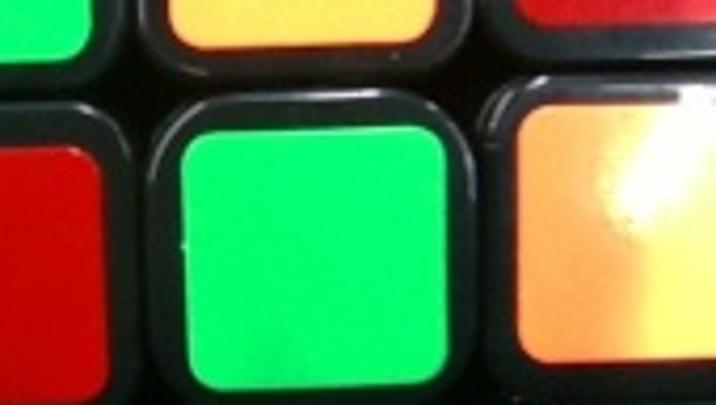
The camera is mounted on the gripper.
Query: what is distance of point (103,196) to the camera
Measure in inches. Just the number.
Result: 2.7
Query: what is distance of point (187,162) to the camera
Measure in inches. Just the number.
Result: 2.7
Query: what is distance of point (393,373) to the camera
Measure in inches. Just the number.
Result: 2.9
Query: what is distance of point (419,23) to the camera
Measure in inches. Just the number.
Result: 2.7
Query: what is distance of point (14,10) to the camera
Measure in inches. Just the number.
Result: 2.5
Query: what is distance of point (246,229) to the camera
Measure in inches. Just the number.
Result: 2.7
